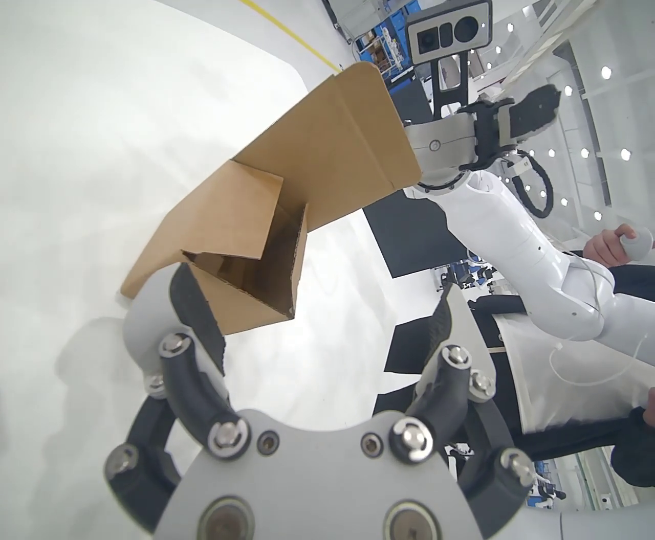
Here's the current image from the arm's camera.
Question: What distance separates the spot at pixel (418, 104) from the camera?
1. 2.202 meters
2. 0.884 meters
3. 1.395 meters
Answer: 2

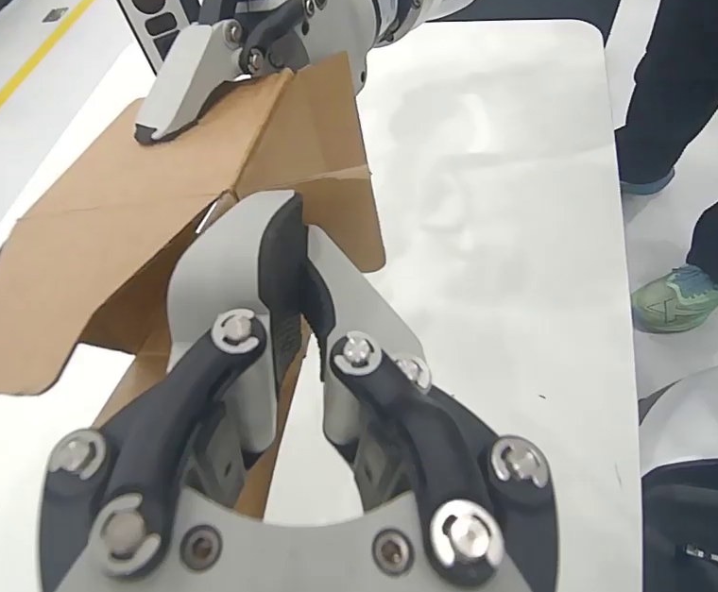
Question: What distance separates the spot at pixel (463, 42) from the camera?
1. 0.235 meters
2. 0.467 meters
3. 0.929 meters
4. 0.118 meters
Answer: 2

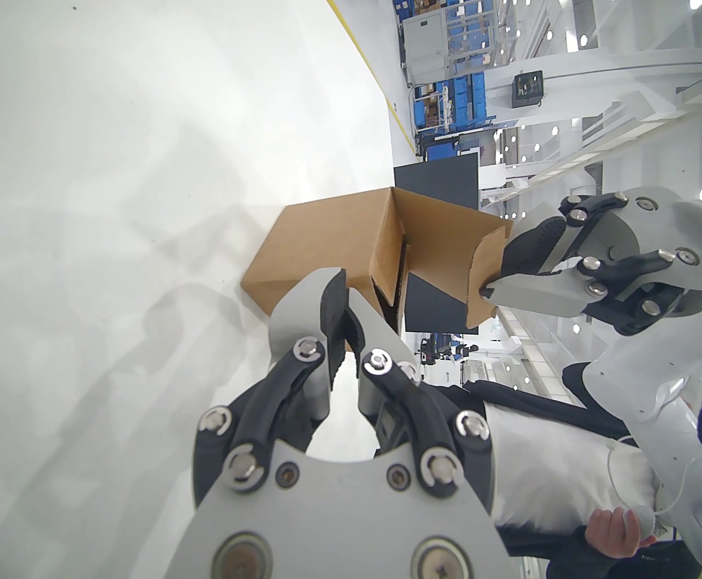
Question: What distance separates the spot at pixel (456, 141) from the camera?
1. 10.110 meters
2. 5.678 meters
3. 3.189 meters
4. 18.002 meters
Answer: 2

